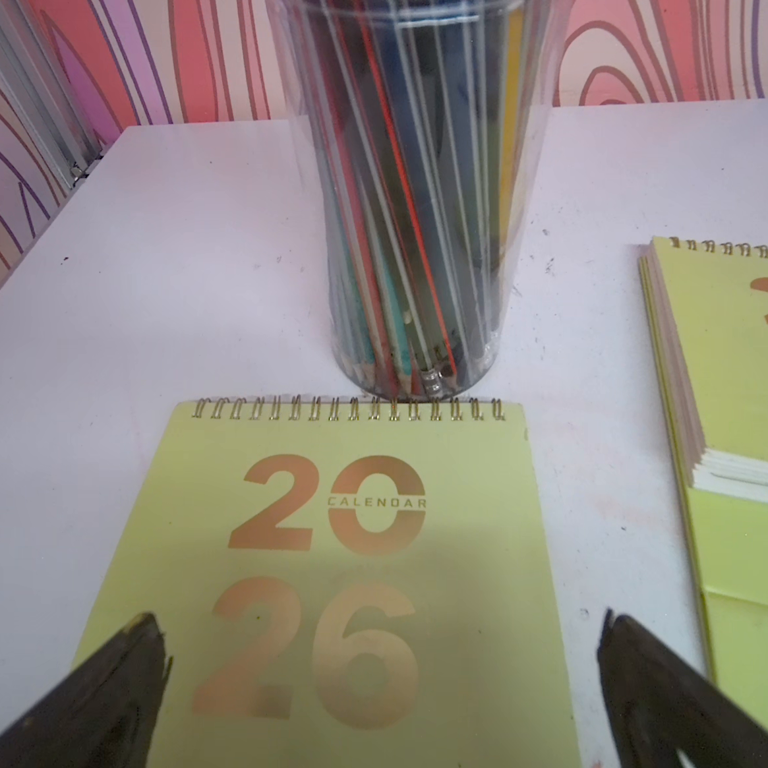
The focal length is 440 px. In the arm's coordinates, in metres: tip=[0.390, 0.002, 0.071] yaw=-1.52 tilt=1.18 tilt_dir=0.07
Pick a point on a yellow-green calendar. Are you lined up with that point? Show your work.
Yellow-green calendar: pixel (337, 548)
Going straight down, the gripper lands at: (378, 678)
Offset right in the image ≈ -0.014 m
Offset up in the image ≈ 0.035 m
Image right, in the arm's axes = (cos(yaw), sin(yaw)) = (cos(-1.52), sin(-1.52)) = (0.051, -0.999)
Image up, in the arm's axes = (-sin(yaw), cos(yaw)) = (0.999, 0.051)
Move = offset right * image right + offset up * image up = -0.014 * (0.051, -0.999) + 0.035 * (0.999, 0.051) = (0.034, 0.016) m
New position = tip + move = (0.390, 0.002) + (0.034, 0.016) = (0.424, 0.018) m
Length of the move = sqrt(0.034^2 + 0.016^2) = 0.038 m
Lined up (within 0.02 m)? 0.038 >= 0.02, so no
